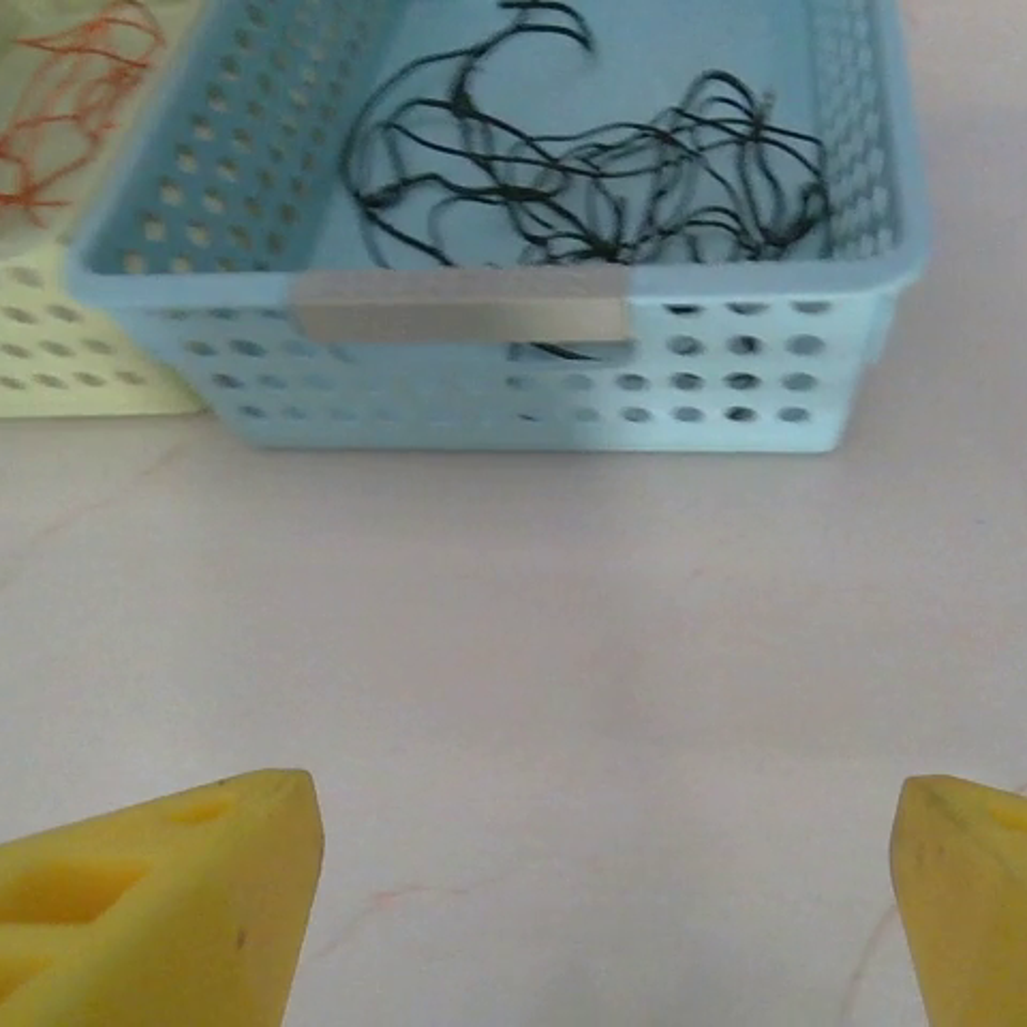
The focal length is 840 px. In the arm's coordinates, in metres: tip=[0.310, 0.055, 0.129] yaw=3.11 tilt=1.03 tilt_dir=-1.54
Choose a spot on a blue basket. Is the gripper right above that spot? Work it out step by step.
Blue basket: pixel (557, 399)
Going straight down, the gripper lands at: (656, 929)
Gap right in the image ≈ -0.022 m
Gap up in the image ≈ 0.127 m
Image right, in the arm's axes = (cos(yaw), sin(yaw)) = (cos(3.11), sin(3.11)) = (-1.000, 0.032)
Image up, in the arm's axes = (-sin(yaw), cos(yaw)) = (-0.032, -1.000)
Move = gap right × image right + gap up × image up = -0.022 × (-1.000, 0.032) + 0.127 × (-0.032, -1.000) = (0.018, -0.128) m
New position = tip + move = (0.310, 0.055) + (0.018, -0.128) = (0.328, -0.073) m
Length of the move = √(0.018² + (-0.128)²) = 0.129 m
Lined up (within 0.02 m)? 0.129 ≥ 0.02, so no
